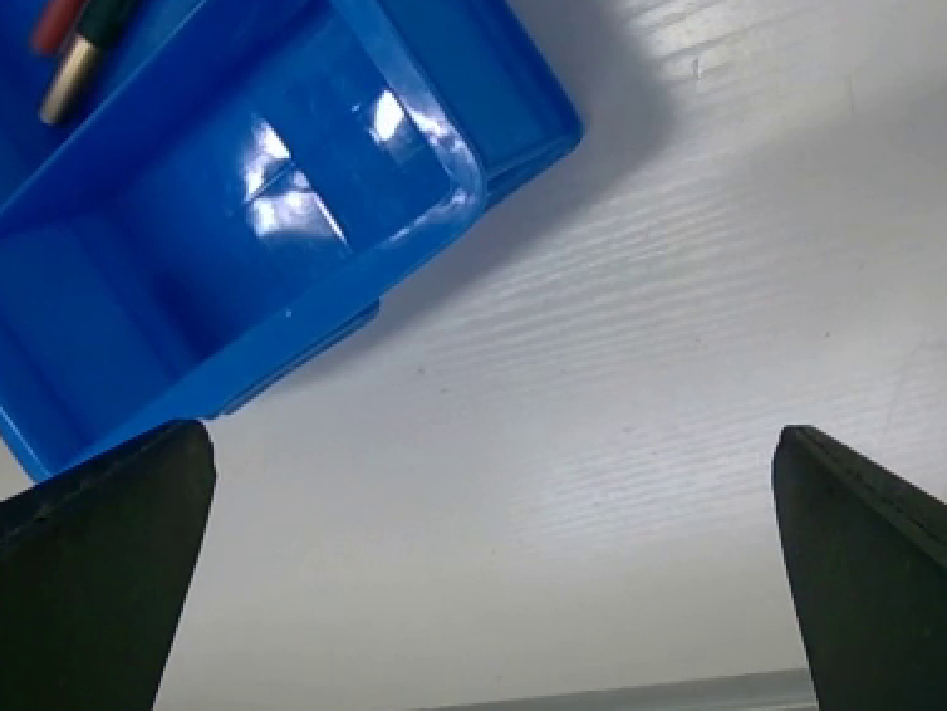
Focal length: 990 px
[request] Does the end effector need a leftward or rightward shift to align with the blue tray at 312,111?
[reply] Left
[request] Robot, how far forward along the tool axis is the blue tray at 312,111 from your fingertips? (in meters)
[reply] 0.179 meters
